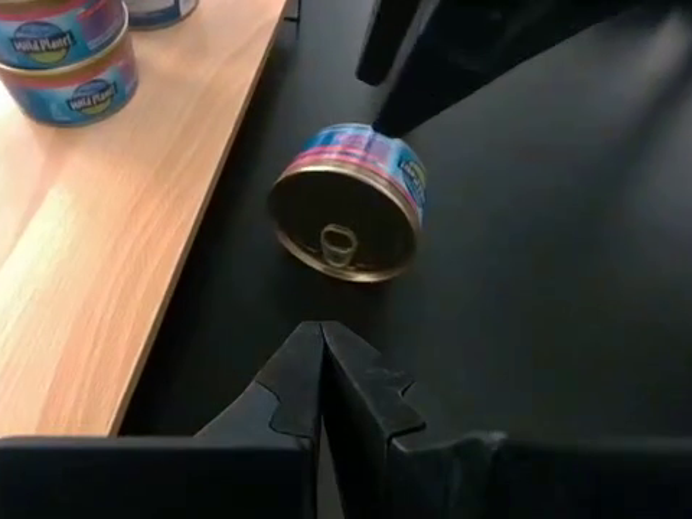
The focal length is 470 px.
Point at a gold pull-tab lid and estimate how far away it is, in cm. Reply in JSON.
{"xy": [338, 237], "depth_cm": 25.7}
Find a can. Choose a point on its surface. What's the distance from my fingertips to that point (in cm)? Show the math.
Where the fingertips would meet: pixel (324, 346), depth ≈ 11.0 cm
Can: pixel (346, 196), depth ≈ 23.0 cm
Forward = object depth - fingertip depth = 23.0 - 11.0 = 12.0 cm
Right of the fingertips ≈ 2.2 cm
Down from the fingertips ≈ -5.2 cm
Total distance = √(forward² + right² + down²) = √(12.0² + 2.2² + (-5.2)²) = 13.3 cm
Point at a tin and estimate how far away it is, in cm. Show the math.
Pixel: (68, 95)
Edges: (13, 97), (134, 64)
Apparent span = √((134 - 13)² + (97 - 64)²) = 125 px
Real span ≈ 7.2 cm
Distance from the camera = focal length · real span / apparent span = 470 · 7.2 / 125 = 27.1 cm
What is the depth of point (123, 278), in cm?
23.8
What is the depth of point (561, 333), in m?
0.273
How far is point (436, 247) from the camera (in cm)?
30.1
